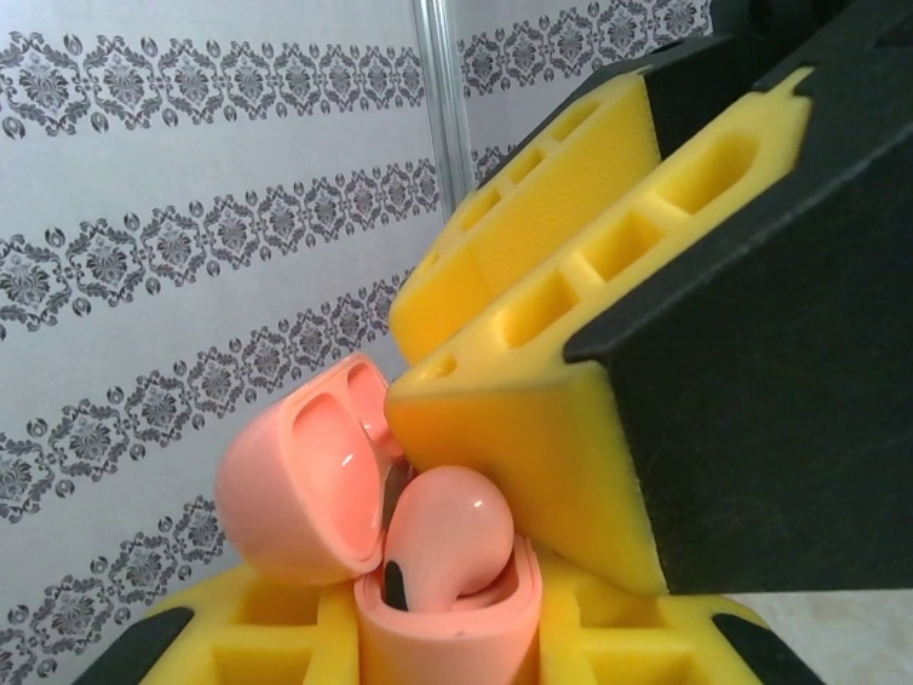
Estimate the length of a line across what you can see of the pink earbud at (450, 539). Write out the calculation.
Real size ~ 1.4 cm
Opposite edges: (387, 539), (512, 539)
Size in pixels = 512 - 387 = 125 px
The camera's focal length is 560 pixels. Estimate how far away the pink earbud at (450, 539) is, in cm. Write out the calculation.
Depth = focal length * real size / size in pixels = 560 * 1.4 / 125 = 6.3 cm
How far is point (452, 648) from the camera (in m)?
0.05
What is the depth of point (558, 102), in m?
0.66
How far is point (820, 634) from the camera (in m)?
0.42
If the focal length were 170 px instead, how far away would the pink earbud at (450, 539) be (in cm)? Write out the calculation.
Depth = focal length * real size / size in pixels = 170 * 1.4 / 125 = 1.9 cm
